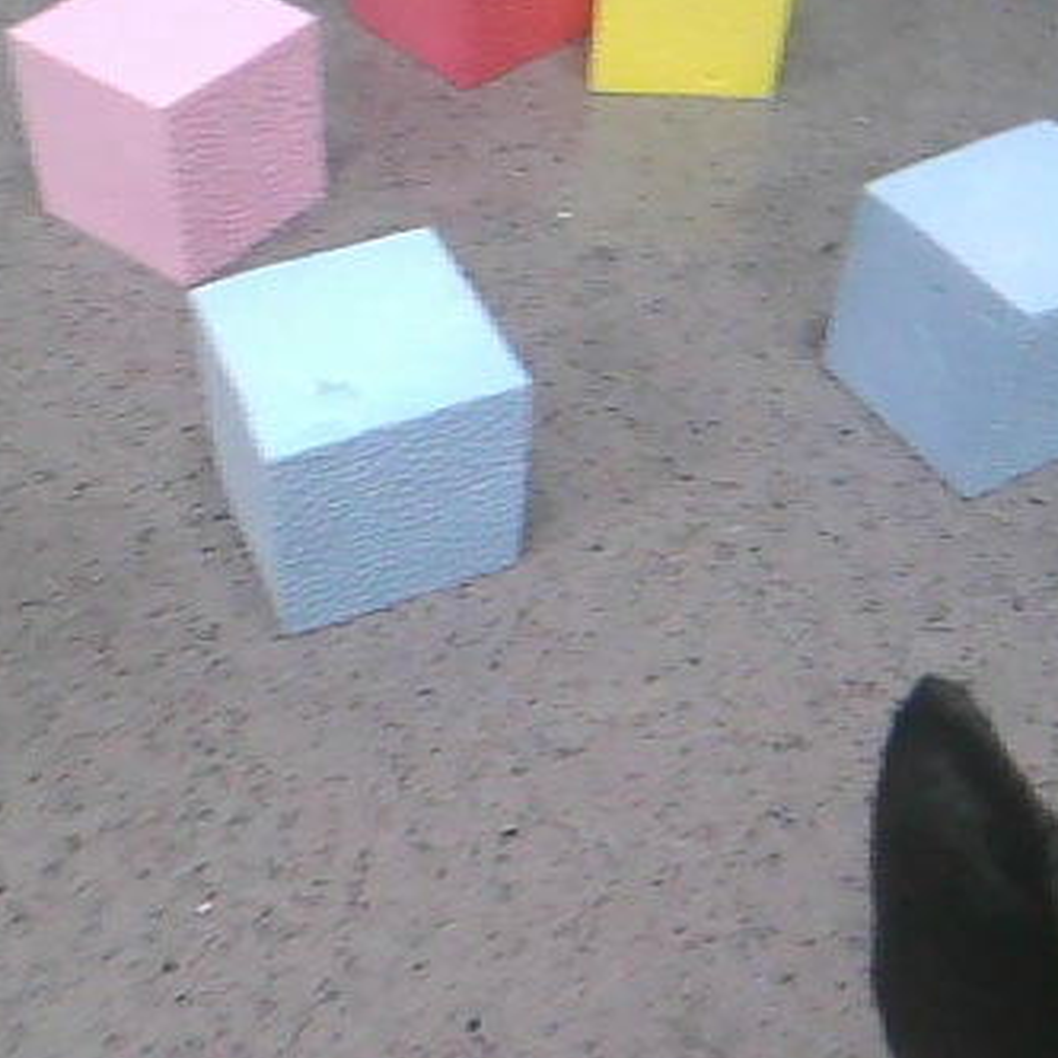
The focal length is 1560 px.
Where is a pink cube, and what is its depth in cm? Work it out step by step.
Location: (170, 81)
Endpoints: (31, 146), (319, 93)
Size in pixels = √((319 - 31)² + (146 - 93)²) = 293 px
Actual size ≈ 8.6 cm
Distance from the camera = focal length × actual size / size in pixels = 1560 × 8.6 / 293 = 45.8 cm
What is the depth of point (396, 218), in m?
0.475
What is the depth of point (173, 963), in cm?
30.9
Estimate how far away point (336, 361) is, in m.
0.341
